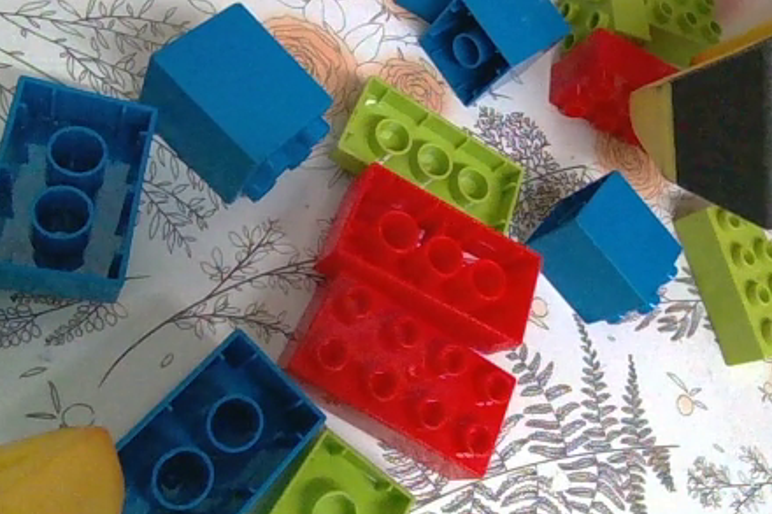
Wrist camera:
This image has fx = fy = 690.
If the green lego at 729,251 were spun around to face directly away from the blue brick at 206,462, which side of the picture would it be facing, left or right? Format: JSON
Answer: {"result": "right"}
If the green lego at 729,251 and the red lego at 421,392 swapped places, on which side of the red lego at 421,392 would the green lego at 729,251 then be in the image, left or right? Format: JSON
Answer: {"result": "left"}
After a 180-degree roll of the camera about its lens axis, is the blue brick at 206,462 pictured to the left or right of the green brick at 397,134? Format: JSON
Answer: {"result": "right"}
With scissors working down from the picture's top, which of the red lego at 421,392 or the green brick at 397,134 do they reach first? Format: JSON
Answer: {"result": "the green brick"}
